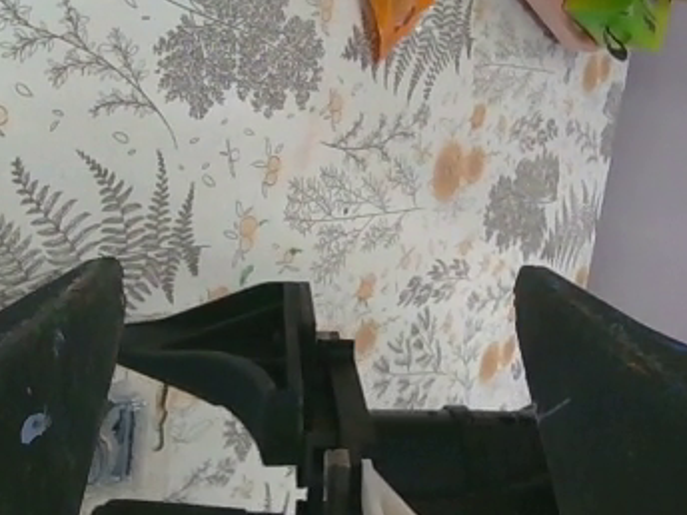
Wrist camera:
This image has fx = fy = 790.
Prompt: How much distance separates the camera from the surface at 550,356?
A. 27.7 cm
B. 13.1 cm
Response: B

Prompt: How far is the surface at 472,484 from where the picture was taken?
A. 55.2 cm
B. 25.9 cm
Response: B

Prompt: Distance of the surface at 472,484 relative to the surface at 550,356?
A. 14.0 cm
B. 22.3 cm
C. 35.4 cm
D. 8.8 cm
Response: A

Prompt: How long would a straight line from the surface at 318,442 to the surface at 284,56 be?
A. 23.2 cm
B. 13.4 cm
C. 7.7 cm
D. 40.2 cm
Response: A

Prompt: How far is the surface at 318,442 from me, looking through this camera?
A. 24.8 cm
B. 13.0 cm
C. 6.8 cm
Response: A

